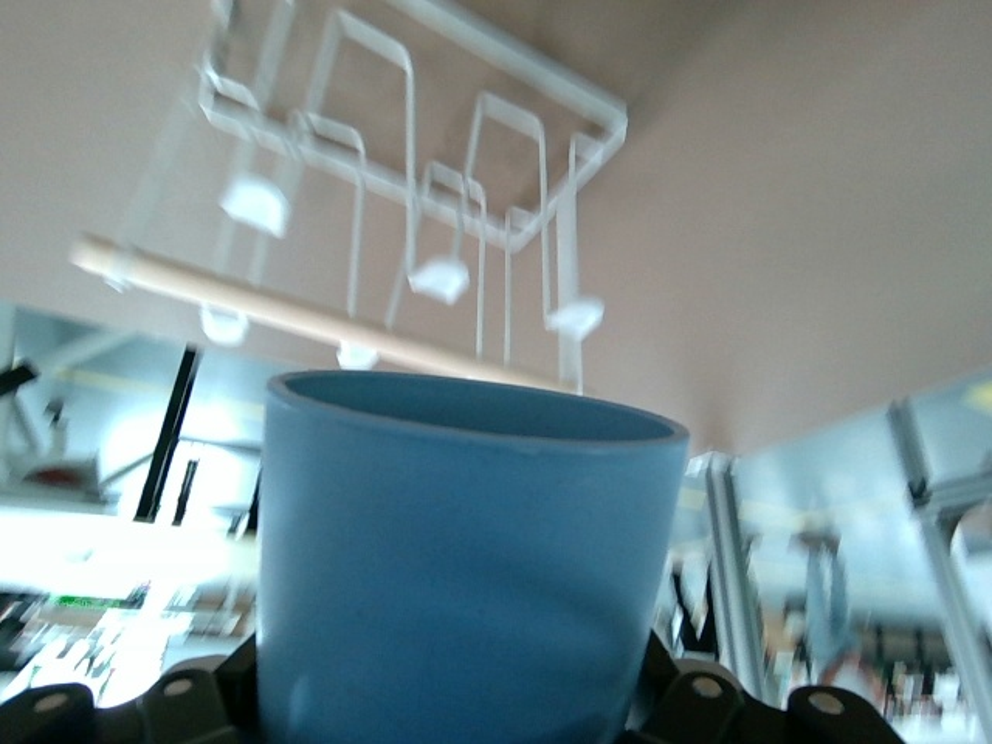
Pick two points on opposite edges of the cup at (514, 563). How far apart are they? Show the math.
True size ≈ 6.3 cm
Opposite edges: (260, 555), (663, 568)
Size in the image = √((663 - 260)² + (568 - 555)²) = 403 px
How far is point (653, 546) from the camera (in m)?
0.092
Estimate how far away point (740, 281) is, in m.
0.511
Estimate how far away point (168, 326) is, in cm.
59.1
